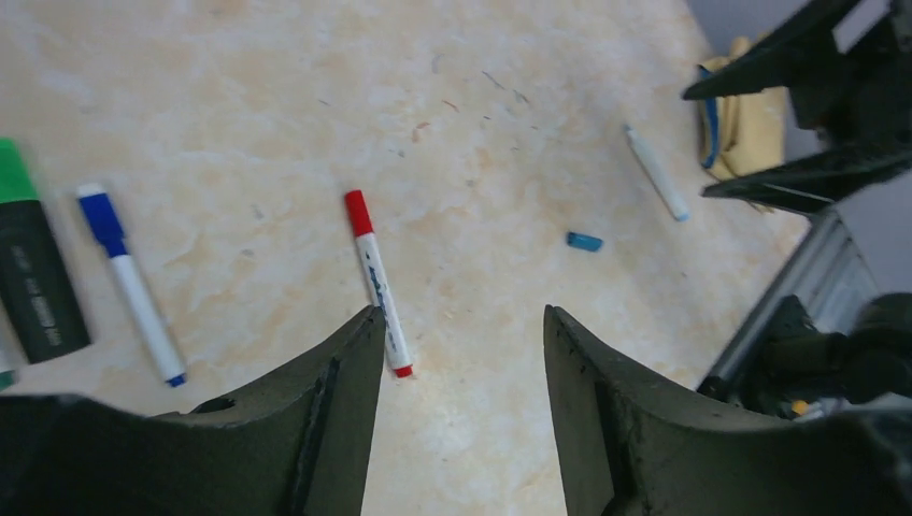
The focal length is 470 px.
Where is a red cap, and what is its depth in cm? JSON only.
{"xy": [356, 206], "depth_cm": 29.9}
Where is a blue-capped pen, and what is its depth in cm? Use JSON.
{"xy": [96, 204], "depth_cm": 22.8}
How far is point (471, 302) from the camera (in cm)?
33.2
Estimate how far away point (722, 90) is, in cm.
34.8
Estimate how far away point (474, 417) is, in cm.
31.2
